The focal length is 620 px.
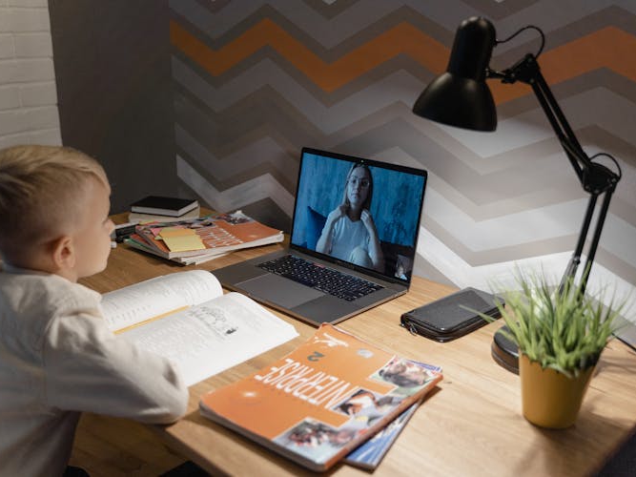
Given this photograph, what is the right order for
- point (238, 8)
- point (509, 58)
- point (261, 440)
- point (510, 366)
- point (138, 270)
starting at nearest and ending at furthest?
point (261, 440), point (510, 366), point (509, 58), point (138, 270), point (238, 8)

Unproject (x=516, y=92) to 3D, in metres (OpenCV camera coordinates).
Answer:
(0.39, -0.29, 1.23)

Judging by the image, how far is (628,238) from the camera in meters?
1.15

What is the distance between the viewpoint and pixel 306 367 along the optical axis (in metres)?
1.00

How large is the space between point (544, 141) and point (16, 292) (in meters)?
0.96

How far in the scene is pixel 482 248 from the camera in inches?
53.5

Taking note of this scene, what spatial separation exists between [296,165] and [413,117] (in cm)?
41

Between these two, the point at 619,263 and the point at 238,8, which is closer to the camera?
the point at 619,263

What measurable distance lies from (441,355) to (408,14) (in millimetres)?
743

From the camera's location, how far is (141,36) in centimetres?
189

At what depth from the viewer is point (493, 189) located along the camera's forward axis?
1313 millimetres

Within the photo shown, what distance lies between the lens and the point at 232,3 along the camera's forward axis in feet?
5.71

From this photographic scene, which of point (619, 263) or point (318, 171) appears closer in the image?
point (619, 263)

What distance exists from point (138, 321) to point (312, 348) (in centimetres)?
34

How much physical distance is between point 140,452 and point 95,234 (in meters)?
0.62

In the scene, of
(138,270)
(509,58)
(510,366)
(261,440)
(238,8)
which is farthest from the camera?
(238,8)

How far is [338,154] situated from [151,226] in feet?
1.76

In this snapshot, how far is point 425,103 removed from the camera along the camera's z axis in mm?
953

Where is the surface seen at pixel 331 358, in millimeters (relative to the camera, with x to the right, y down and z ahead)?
(22, 196, 1024)

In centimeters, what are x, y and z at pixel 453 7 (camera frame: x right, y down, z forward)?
(28, -47, 128)

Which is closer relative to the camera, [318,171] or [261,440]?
[261,440]

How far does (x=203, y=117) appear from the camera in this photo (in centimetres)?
193

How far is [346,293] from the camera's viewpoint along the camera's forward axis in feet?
4.31
